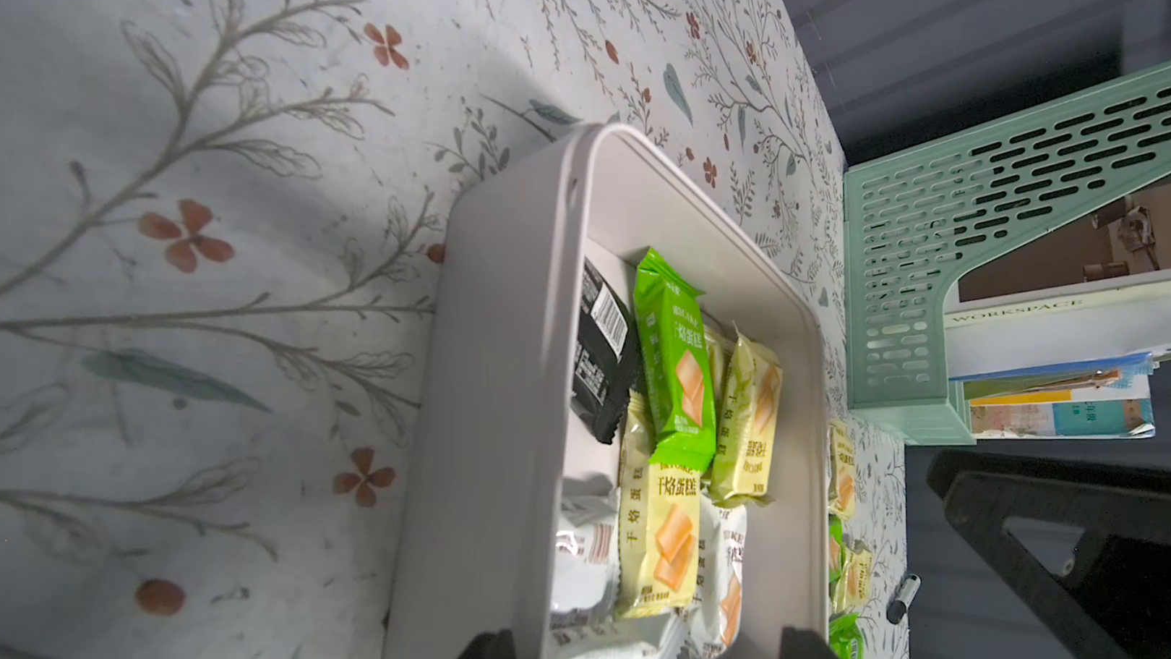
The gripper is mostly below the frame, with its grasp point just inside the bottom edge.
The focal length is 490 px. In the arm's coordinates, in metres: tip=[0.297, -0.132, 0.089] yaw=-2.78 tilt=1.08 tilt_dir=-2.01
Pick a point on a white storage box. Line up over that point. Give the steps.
White storage box: at (479, 596)
Spot straight below the gripper: (433, 601)
Offset right in the picture ~ -0.012 m (as if seen from straight overhead; perspective puts the point's pixel right of the landing spot)
Offset up in the picture ~ 0.008 m
Picture right, in the arm's axes = (cos(yaw), sin(yaw)) = (cos(-2.78), sin(-2.78)) = (-0.935, -0.354)
Picture up, in the arm's axes = (-sin(yaw), cos(yaw)) = (0.354, -0.935)
Move = offset right * picture right + offset up * picture up = -0.012 * (-0.935, -0.354) + 0.008 * (0.354, -0.935) = (0.014, -0.003) m
New position = tip + move = (0.297, -0.132) + (0.014, -0.003) = (0.311, -0.135) m
Distance to move = sqrt(0.014**2 + (-0.003)**2) = 0.014 m
Lined up to begin with (within 0.02 m)? 0.014 < 0.02, so yes
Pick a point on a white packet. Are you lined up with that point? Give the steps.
White packet: at (715, 611)
Spot straight below the gripper: (433, 601)
Offset right in the picture ~ 0.127 m
Offset up in the picture ~ -0.023 m
Picture right, in the arm's axes = (cos(yaw), sin(yaw)) = (cos(-2.78), sin(-2.78)) = (-0.935, -0.354)
Picture up, in the arm's axes = (-sin(yaw), cos(yaw)) = (0.354, -0.935)
Move = offset right * picture right + offset up * picture up = 0.127 * (-0.935, -0.354) + (-0.023) * (0.354, -0.935) = (-0.127, -0.023) m
New position = tip + move = (0.297, -0.132) + (-0.127, -0.023) = (0.170, -0.155) m
Distance to move = sqrt((-0.127)**2 + (-0.023)**2) = 0.129 m
Lined up (within 0.02 m)? 0.129 >= 0.02, so no
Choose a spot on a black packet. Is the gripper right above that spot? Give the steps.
Black packet: at (609, 340)
Spot straight below the gripper: (433, 601)
Offset right in the picture ~ 0.059 m
Offset up in the picture ~ 0.082 m
Picture right, in the arm's axes = (cos(yaw), sin(yaw)) = (cos(-2.78), sin(-2.78)) = (-0.935, -0.354)
Picture up, in the arm's axes = (-sin(yaw), cos(yaw)) = (0.354, -0.935)
Move = offset right * picture right + offset up * picture up = 0.059 * (-0.935, -0.354) + 0.082 * (0.354, -0.935) = (-0.026, -0.098) m
New position = tip + move = (0.297, -0.132) + (-0.026, -0.098) = (0.271, -0.230) m
Distance to move = sqrt((-0.026)**2 + (-0.098)**2) = 0.101 m
Lined up (within 0.02 m)? 0.101 >= 0.02, so no
